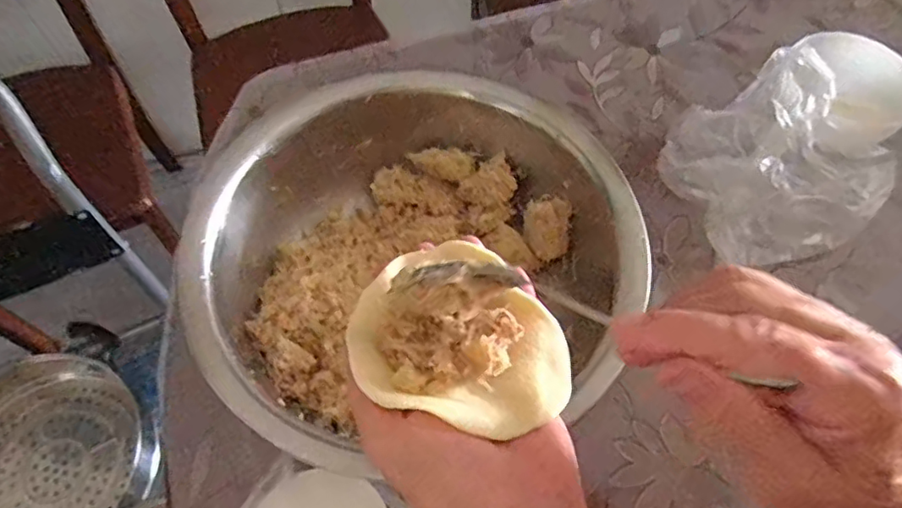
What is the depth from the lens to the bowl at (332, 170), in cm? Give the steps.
Edge pixels: (173, 273), (653, 273)
Real size across the view ≈ 38.3 cm
Size in pixels = 653 - 173 = 480 px
Focal length ≈ 590 px
Distance = focal length × real size / size in pixels = 590 × 38.3 / 480 = 47.1 cm
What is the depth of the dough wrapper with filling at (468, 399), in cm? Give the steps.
Edge pixels: (345, 341), (566, 341)
Real size across the view ≈ 10.7 cm
Size in pixels = 566 - 345 = 221 px
Distance = focal length × real size / size in pixels = 590 × 10.7 / 221 = 28.6 cm
